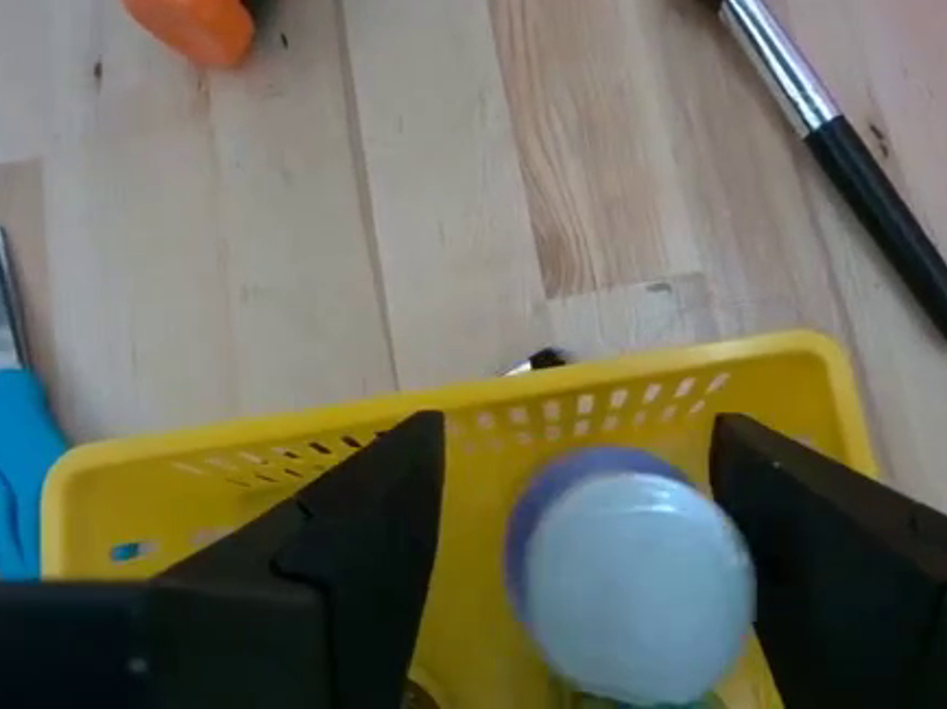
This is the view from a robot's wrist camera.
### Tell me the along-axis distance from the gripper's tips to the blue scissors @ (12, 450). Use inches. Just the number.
2.5

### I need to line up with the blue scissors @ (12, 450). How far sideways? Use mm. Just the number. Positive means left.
141

